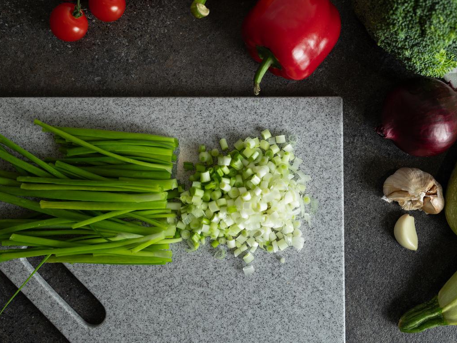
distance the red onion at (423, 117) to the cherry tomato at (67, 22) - 32.5 centimetres
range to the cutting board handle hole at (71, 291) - 49.2 centimetres
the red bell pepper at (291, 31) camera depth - 44.0 centimetres
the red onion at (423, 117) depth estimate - 44.6 centimetres
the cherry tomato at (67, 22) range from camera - 46.6 centimetres
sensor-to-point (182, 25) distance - 49.3 centimetres
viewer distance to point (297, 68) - 45.2 centimetres
